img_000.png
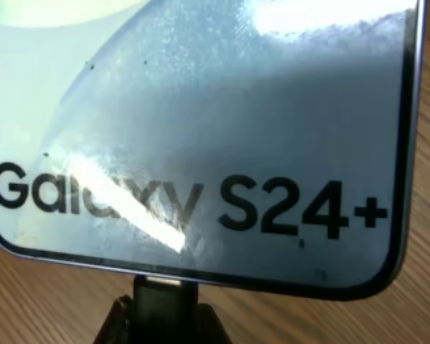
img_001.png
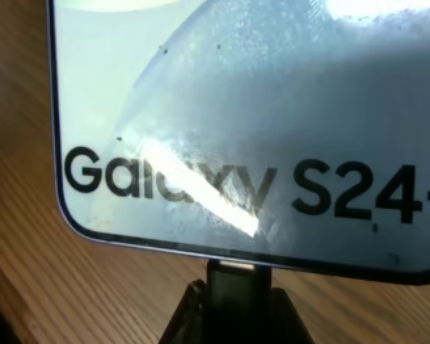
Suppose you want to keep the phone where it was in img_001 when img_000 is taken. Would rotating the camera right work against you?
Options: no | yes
yes
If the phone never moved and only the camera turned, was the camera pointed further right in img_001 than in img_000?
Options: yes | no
no
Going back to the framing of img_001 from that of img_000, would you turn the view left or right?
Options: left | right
left
